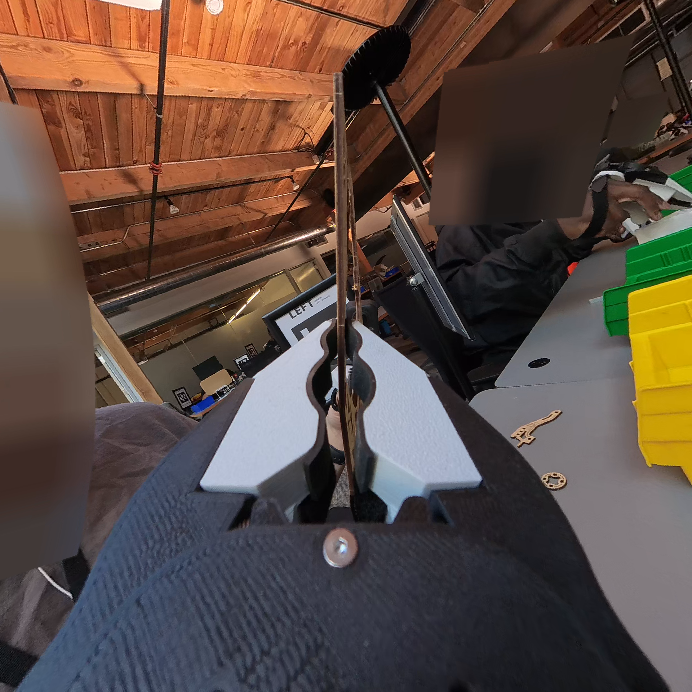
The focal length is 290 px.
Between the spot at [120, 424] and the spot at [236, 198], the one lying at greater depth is the spot at [236, 198].
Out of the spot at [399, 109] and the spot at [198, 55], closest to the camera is the spot at [198, 55].
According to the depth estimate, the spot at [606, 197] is 56.4cm from the camera.
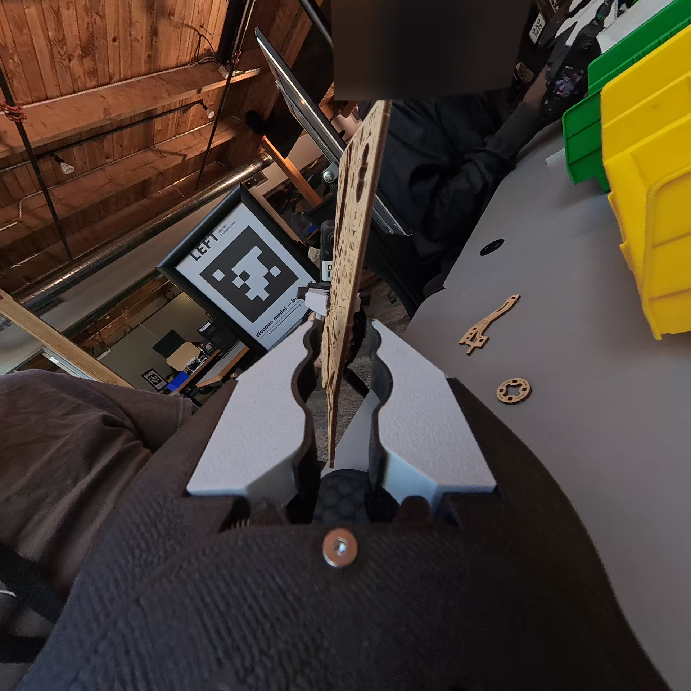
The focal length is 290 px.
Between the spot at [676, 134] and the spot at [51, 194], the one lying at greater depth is the spot at [51, 194].
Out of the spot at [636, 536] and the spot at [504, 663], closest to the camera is the spot at [504, 663].
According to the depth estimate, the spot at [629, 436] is 14.1cm from the camera.
